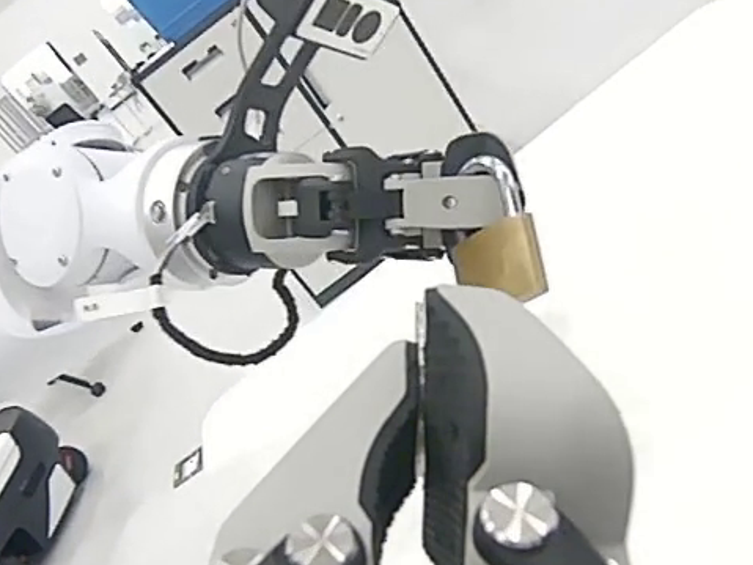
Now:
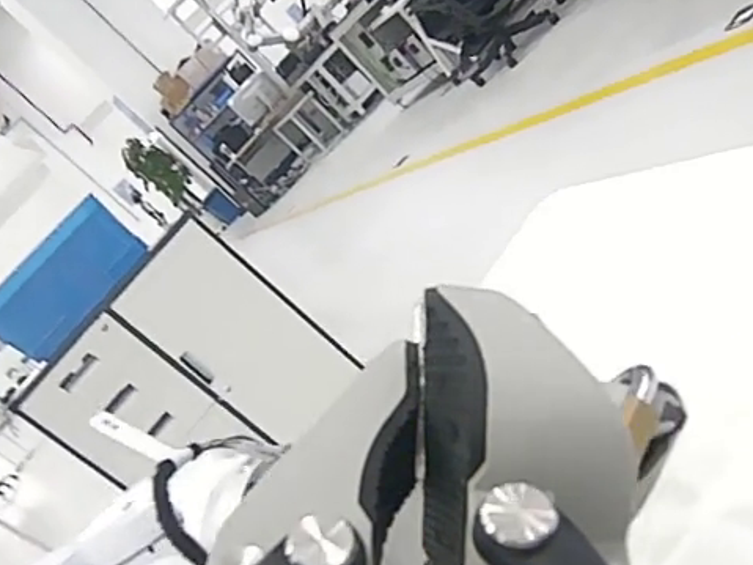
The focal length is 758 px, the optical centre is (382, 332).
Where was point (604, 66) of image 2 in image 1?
out of view
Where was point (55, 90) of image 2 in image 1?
out of view
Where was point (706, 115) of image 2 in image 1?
out of view
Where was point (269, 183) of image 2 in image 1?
out of view
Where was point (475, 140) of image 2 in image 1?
out of view
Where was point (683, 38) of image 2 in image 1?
out of view
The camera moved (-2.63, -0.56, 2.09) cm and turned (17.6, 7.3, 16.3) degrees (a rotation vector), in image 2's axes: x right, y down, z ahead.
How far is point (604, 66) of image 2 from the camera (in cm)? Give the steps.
Same point in image 1: out of view, so can't triangulate
Depth by eye ≈ 308.6 cm
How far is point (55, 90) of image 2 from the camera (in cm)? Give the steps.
Same point in image 1: out of view, so can't triangulate
Depth by eye ≈ 600.9 cm
